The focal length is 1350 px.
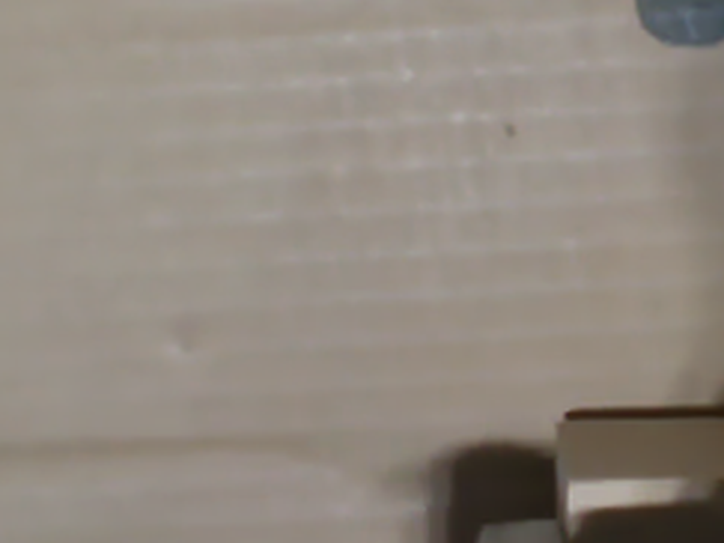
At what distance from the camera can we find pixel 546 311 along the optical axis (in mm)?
242

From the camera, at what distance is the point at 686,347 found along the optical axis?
238mm

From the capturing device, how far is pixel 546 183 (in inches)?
9.41

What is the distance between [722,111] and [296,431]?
9.7 cm

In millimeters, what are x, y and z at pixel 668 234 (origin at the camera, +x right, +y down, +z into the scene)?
(55, -7, 236)

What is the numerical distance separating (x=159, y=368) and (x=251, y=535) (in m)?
0.035

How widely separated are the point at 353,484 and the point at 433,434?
18 millimetres

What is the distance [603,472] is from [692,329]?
0.238 feet

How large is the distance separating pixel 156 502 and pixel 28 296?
4.5 cm

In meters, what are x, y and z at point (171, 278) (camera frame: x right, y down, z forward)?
(-0.035, 0.001, 0.252)

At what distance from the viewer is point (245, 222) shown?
0.817ft

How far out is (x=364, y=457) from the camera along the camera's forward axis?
250 millimetres

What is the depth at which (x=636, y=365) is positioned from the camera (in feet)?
0.787

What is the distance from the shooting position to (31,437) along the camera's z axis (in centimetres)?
26.0

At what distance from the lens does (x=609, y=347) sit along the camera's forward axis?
240mm

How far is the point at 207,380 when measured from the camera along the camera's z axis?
25.3 cm

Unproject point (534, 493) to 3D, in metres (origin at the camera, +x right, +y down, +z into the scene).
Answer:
(0.032, 0.041, 0.245)

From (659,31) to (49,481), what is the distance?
140mm
